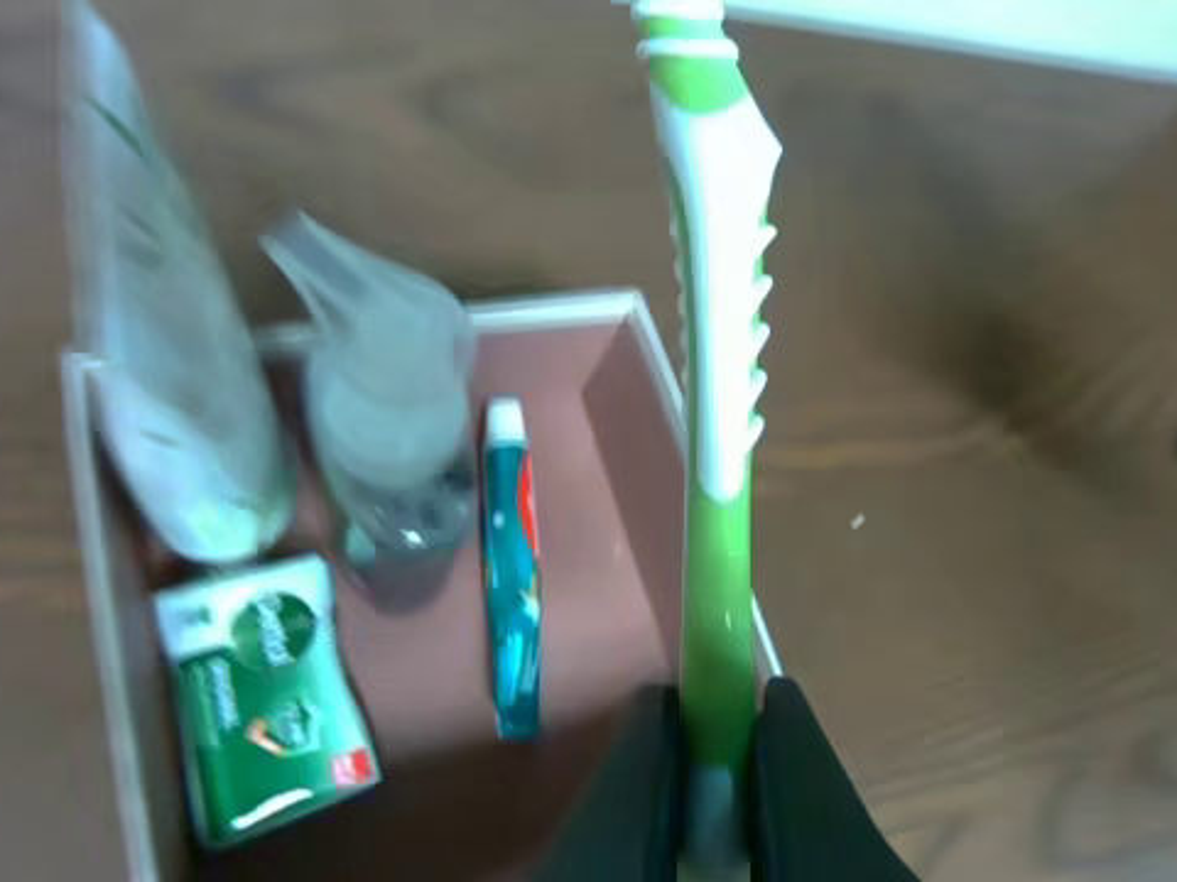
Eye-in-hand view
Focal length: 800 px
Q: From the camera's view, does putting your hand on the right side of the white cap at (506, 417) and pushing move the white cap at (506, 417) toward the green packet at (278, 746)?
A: yes
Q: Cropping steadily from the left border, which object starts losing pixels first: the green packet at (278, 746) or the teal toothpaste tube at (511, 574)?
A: the green packet
